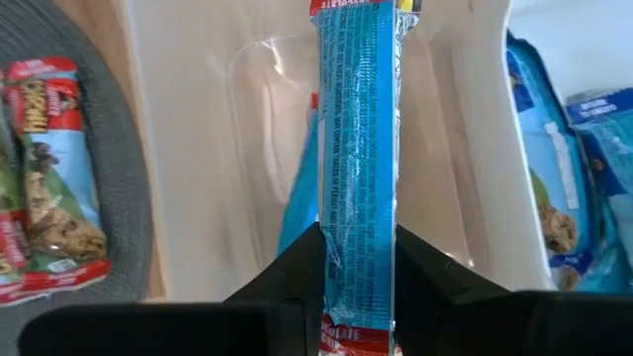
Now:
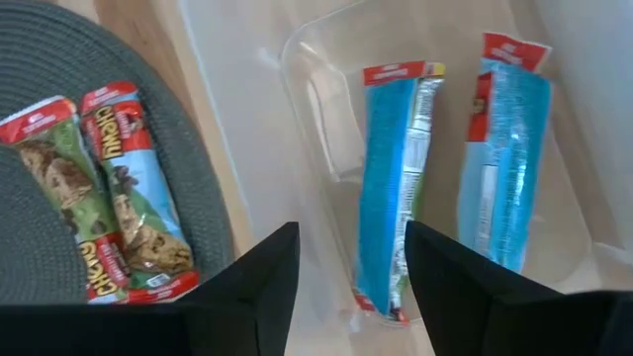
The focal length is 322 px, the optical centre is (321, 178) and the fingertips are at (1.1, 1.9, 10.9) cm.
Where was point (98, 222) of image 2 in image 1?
[3, 197]
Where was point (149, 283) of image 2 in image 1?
[51, 267]
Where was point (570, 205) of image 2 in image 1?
[458, 239]
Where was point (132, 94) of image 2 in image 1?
[69, 72]
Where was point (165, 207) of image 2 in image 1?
[85, 191]
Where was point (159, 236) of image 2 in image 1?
[72, 221]
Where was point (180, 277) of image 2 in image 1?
[88, 265]
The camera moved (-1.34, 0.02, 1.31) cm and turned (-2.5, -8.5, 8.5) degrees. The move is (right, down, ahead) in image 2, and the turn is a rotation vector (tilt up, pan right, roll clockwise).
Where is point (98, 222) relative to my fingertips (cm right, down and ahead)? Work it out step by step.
Same point in image 1: (3, 197)
Lens distortion: small
Without the rotation = (3, 197) rotated by (2.5, 8.5, -8.5) degrees = (91, 219)
Parallax in x = 91 - 98 = -7 px, too small to triangulate
Depth by eye ~ 17.6 cm
Right of the camera ~ -12.4 cm
Down from the camera ~ 2.5 cm
From the fingertips = (right, down, depth) - fingertips = (-12.4, 2.5, 17.6) - (1.1, 1.9, 10.9) = (-13.5, 0.6, 6.7) cm
Would the fingertips close on that exact spot? no
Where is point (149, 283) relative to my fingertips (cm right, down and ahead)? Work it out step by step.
Same point in image 1: (51, 267)
Lens distortion: small, but the shift is too small to rely on once the turn is undone
Depth by eye ~ 17.2 cm
Right of the camera = (x - centre x) * depth / focal length = (149 - 321) * 17.2 / 322 = -9.2 cm
Down from the camera = (y - centre y) * depth / focal length = (283 - 178) * 17.2 / 322 = 5.6 cm
From the fingertips = (right, down, depth) - fingertips = (-9.2, 5.6, 17.2) - (1.1, 1.9, 10.9) = (-10.3, 3.7, 6.3) cm
Would the fingertips close on that exact spot? no
